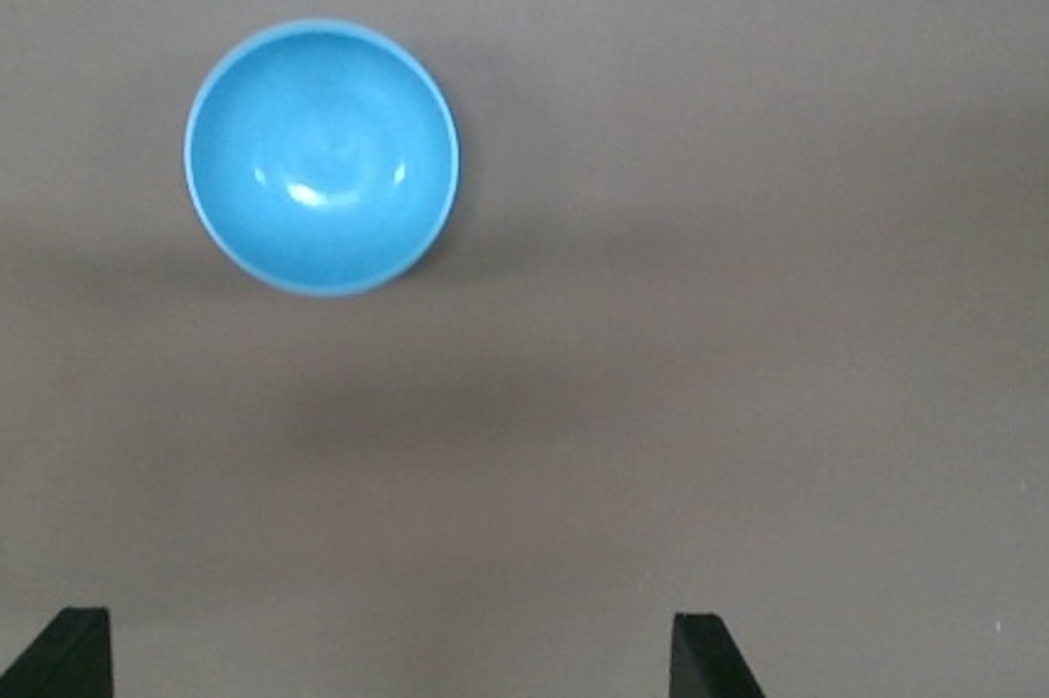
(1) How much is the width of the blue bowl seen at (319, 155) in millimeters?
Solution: 134
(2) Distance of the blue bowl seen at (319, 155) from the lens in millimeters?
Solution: 505
